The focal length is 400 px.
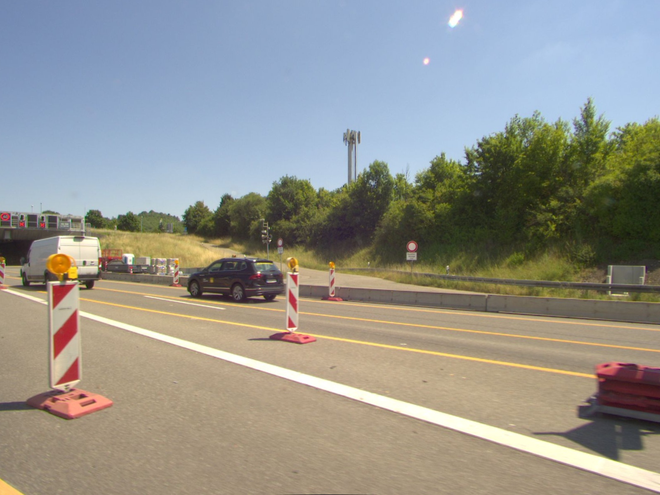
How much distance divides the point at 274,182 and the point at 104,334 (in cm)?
5845

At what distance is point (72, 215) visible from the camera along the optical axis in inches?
2899

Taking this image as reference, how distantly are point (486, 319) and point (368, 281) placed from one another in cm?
1991

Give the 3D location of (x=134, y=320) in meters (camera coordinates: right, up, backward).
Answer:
(-4.96, -1.79, -10.19)

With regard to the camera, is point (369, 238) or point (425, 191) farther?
point (369, 238)

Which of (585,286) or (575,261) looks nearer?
(585,286)

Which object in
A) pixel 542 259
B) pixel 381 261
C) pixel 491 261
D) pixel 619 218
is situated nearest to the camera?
pixel 619 218

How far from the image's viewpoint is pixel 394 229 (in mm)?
45099

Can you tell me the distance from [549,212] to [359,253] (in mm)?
22384

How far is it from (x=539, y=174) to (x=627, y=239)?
802 centimetres

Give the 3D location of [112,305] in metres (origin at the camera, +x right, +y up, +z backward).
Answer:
(-7.25, -1.87, -13.37)

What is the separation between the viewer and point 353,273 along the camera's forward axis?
41.4m

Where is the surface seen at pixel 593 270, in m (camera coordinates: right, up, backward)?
(14.45, -1.23, -22.40)

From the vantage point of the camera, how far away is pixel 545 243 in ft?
88.1

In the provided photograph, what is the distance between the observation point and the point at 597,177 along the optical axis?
27037mm

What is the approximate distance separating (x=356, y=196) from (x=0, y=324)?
148 ft

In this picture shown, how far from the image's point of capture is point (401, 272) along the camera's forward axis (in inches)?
1220

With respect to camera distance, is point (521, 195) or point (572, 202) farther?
point (521, 195)

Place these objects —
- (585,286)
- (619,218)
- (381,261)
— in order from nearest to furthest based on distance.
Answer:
(585,286) < (619,218) < (381,261)

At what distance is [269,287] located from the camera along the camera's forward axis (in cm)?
1460

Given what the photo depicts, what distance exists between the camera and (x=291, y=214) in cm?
6444

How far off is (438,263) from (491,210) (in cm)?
614

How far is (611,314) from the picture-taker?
37.7 feet
